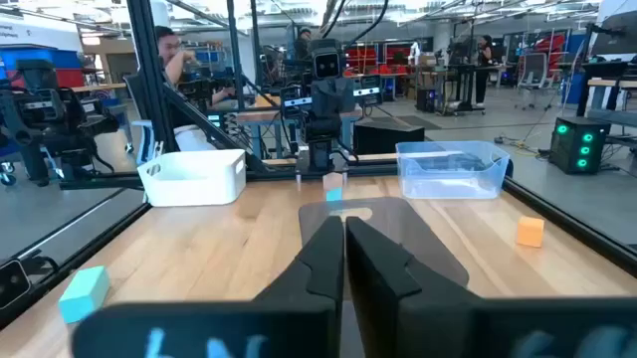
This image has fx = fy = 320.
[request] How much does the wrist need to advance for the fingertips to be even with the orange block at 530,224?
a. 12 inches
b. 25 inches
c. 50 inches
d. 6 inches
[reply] a. 12 inches
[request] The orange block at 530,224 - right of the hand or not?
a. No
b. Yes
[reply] b. Yes
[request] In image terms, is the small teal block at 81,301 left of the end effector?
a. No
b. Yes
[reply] b. Yes
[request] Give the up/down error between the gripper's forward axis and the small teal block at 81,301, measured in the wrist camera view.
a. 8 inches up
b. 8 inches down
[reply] b. 8 inches down
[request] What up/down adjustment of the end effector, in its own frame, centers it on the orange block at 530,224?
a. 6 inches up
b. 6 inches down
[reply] b. 6 inches down
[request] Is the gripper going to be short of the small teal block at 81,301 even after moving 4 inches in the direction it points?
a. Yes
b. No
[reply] a. Yes
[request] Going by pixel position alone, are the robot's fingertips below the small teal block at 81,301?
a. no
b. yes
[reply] a. no
